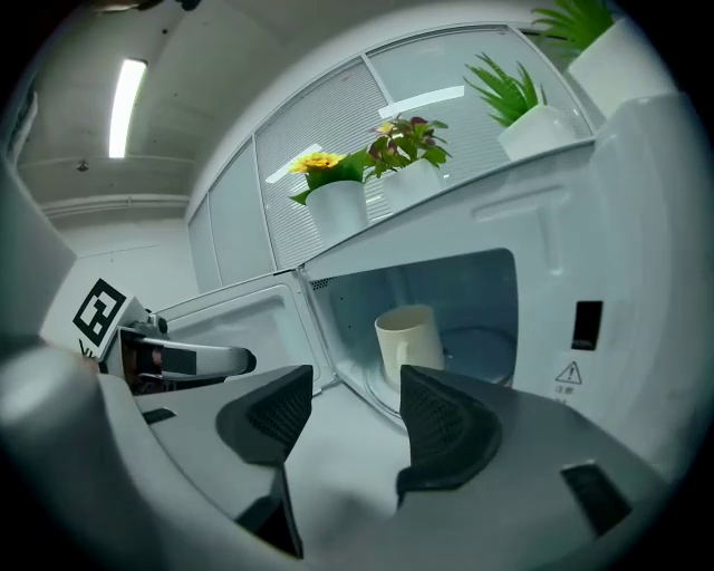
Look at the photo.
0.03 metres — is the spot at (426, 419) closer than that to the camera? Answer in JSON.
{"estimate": false}

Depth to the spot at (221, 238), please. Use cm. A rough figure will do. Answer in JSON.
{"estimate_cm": 150}

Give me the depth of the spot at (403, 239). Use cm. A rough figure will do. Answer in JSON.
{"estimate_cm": 10}

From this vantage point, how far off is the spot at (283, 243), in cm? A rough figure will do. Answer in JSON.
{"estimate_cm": 112}

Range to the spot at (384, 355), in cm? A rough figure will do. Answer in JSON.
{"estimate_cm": 22}

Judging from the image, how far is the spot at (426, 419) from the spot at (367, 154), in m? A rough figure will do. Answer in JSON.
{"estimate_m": 0.28}

